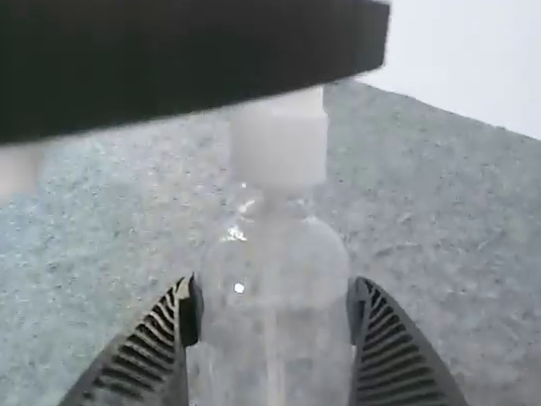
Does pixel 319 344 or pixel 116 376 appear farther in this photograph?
pixel 319 344

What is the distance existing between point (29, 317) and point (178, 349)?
254mm

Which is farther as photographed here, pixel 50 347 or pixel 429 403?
pixel 50 347

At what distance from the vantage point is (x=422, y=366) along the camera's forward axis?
9.0cm

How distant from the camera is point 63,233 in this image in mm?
360

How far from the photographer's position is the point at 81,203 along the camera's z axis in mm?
384

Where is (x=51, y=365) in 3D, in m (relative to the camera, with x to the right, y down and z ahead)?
(-0.130, 0.097, 0.282)

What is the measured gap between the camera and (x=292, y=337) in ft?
0.40

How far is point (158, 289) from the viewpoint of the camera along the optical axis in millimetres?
312

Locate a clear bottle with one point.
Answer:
[273,288]

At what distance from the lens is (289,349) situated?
0.400 ft

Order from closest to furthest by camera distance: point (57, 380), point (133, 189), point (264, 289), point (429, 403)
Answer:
point (429, 403)
point (264, 289)
point (57, 380)
point (133, 189)

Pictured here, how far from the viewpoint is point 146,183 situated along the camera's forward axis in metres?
0.39

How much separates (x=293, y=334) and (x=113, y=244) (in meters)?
0.26

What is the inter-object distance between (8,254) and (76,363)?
12.1 centimetres

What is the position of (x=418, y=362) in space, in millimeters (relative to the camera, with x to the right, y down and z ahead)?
(30, 32, 91)

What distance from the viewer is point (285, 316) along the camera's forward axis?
118 mm

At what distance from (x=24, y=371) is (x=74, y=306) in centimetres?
4.6
